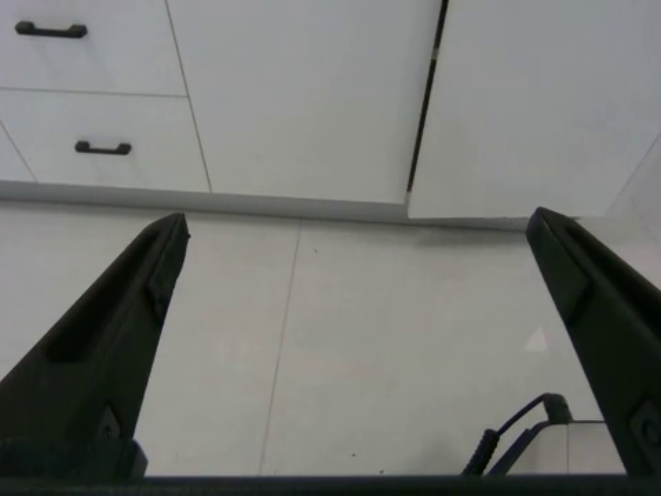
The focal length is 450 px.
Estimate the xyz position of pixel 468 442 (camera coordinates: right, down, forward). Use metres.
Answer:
(0.212, 0.298, 0.679)

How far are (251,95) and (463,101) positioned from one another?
33.6cm

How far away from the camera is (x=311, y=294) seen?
2.816 feet

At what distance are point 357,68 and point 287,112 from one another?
0.448 ft

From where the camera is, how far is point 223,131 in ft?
2.556

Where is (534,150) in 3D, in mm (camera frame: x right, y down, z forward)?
(348, -164, 763)

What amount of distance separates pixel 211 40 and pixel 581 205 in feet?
2.330

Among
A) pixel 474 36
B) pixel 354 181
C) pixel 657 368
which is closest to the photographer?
pixel 657 368

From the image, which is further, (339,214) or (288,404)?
(339,214)

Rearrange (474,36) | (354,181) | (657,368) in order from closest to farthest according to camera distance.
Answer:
1. (657,368)
2. (474,36)
3. (354,181)

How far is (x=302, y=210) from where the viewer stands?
0.974 meters

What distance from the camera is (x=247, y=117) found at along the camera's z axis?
0.755 m

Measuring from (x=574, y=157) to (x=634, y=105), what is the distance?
0.112m

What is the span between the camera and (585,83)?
67.2 cm

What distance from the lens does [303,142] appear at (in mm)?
784

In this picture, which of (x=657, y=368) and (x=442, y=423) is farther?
(x=442, y=423)

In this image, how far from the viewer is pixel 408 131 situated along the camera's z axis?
75.5 centimetres

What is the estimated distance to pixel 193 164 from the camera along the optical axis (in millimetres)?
838

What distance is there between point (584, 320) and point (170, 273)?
10.0 cm

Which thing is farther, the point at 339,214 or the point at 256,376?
the point at 339,214

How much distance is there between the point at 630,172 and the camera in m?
0.779

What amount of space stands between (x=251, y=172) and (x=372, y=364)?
41.0 centimetres

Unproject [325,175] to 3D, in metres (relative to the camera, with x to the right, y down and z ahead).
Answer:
(-0.008, -0.133, 0.835)
